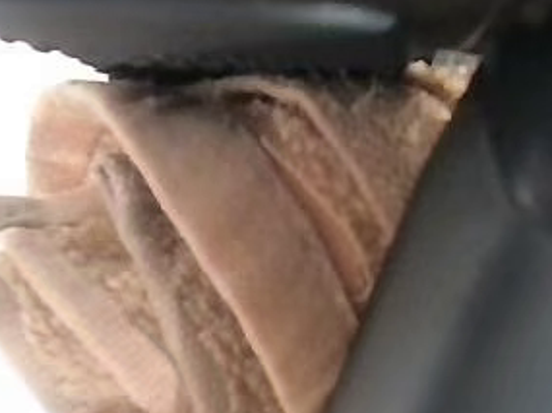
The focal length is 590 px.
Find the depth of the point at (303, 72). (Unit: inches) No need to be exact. 3
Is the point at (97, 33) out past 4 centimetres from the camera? Yes.
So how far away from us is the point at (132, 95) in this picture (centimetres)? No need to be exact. 8
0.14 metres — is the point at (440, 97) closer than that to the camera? Yes.
